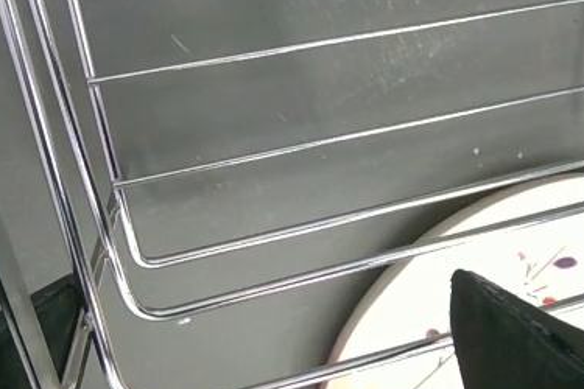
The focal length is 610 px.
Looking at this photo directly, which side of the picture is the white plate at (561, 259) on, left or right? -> right
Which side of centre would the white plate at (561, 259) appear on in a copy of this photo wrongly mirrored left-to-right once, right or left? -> left
